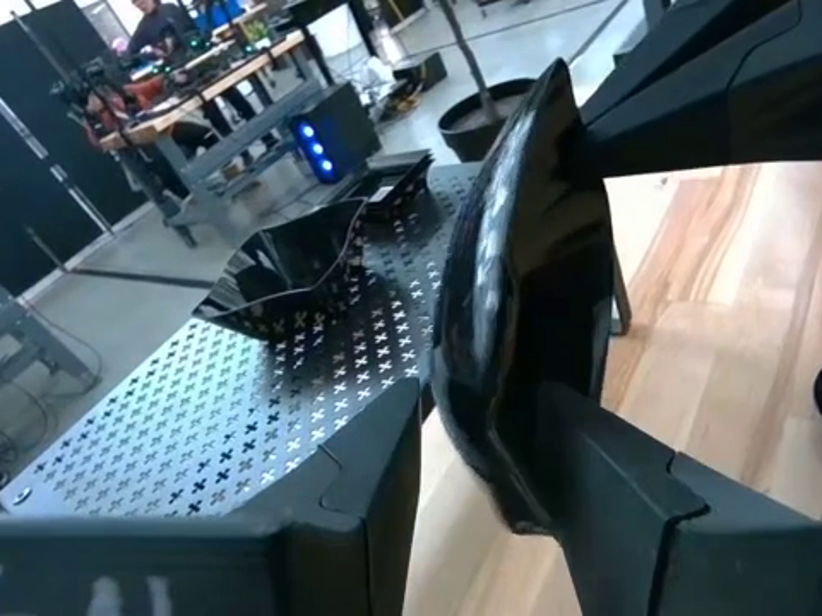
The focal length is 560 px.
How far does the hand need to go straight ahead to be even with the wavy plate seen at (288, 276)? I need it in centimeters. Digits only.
23.0
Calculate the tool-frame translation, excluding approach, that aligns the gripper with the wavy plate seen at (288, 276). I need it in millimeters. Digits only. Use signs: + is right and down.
[-102, 39]
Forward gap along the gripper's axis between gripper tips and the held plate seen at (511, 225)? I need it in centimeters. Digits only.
0.6
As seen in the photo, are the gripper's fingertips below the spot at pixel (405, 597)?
no
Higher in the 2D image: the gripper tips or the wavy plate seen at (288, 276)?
the wavy plate seen at (288, 276)
